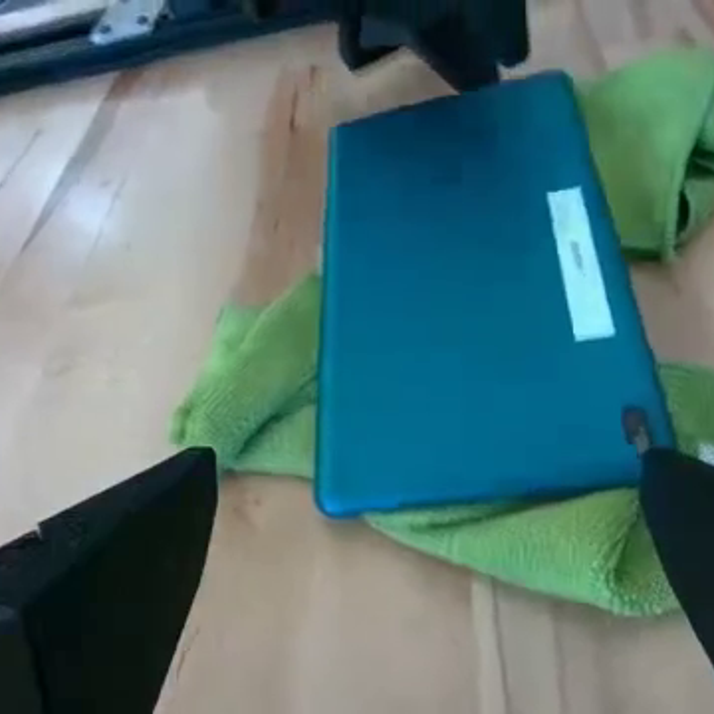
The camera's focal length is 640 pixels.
### what's the in-plane offset to the green cloth @ 568,548 from the tool tip's line
Answer in m. Number only. Count right and up as positive.
(0.041, -0.047)

### How far is the green cloth @ 568,548 beyond where the jaws currently end, along the gripper axis (m)? Number only.
0.044

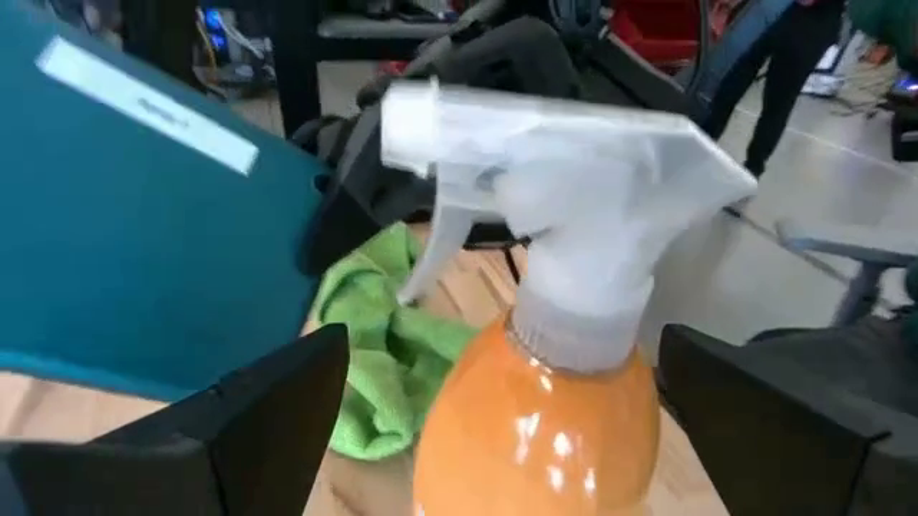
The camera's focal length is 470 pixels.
### what's the in-plane offset to the bottle @ 597,177 from the tool tip's line
Answer in m. Number only. Use signs: + is right and up.
(0.021, 0.038)

### How far is the lime microfiber cloth @ 406,343 beyond where the jaws currently end, along the gripper axis (m)? Number only.
0.214

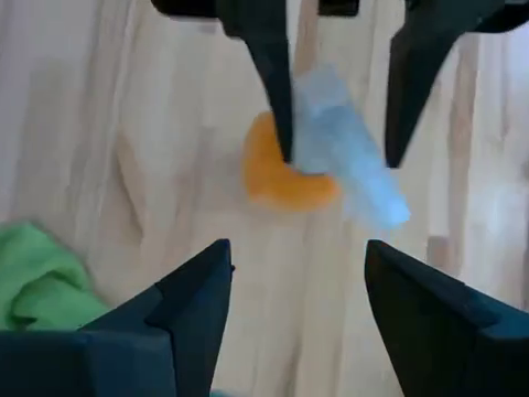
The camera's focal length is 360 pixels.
### what's the in-plane offset to the green cloth @ 22,276 from the tool tip's line
Answer in m. Number only. Count right and up as positive.
(-0.251, -0.135)

### How far is the green cloth @ 22,276 beyond where the jaws currently end, along the gripper axis (m)? Number only.
0.194

